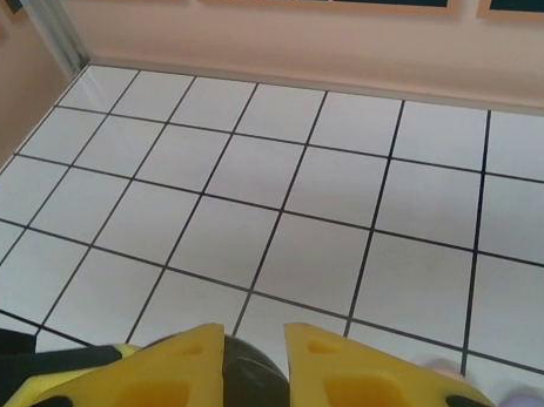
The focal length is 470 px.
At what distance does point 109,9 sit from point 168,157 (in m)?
0.278

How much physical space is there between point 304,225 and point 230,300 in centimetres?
11.3

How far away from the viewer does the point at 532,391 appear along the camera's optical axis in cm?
38.9

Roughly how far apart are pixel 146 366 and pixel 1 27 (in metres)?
0.746

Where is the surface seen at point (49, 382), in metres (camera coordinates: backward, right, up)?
(-0.124, -0.060, -0.048)

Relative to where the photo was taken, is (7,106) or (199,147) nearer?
(199,147)

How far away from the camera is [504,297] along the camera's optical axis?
0.435 m

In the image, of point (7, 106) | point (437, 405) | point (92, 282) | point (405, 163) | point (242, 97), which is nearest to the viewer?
point (437, 405)

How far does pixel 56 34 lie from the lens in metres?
0.726

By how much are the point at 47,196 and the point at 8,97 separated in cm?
21.7

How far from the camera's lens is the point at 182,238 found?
517mm

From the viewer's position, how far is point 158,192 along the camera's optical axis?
561 mm

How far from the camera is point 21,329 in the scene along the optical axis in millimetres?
479

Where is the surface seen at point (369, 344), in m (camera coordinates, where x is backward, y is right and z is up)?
(-0.426, 0.086, -0.125)

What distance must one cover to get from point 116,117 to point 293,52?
10.52 inches

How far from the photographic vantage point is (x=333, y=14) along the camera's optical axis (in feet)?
1.851

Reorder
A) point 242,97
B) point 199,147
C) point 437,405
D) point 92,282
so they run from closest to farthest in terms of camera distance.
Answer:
1. point 437,405
2. point 92,282
3. point 199,147
4. point 242,97

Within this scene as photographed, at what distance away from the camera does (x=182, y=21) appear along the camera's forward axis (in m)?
0.653

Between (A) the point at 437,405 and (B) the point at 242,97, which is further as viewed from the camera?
(B) the point at 242,97

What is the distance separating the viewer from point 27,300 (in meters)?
0.497

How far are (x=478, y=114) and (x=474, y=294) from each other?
236 millimetres

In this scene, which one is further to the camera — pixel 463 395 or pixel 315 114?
pixel 315 114

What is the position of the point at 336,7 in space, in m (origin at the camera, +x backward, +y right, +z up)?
(-0.556, 0.078, 0.239)
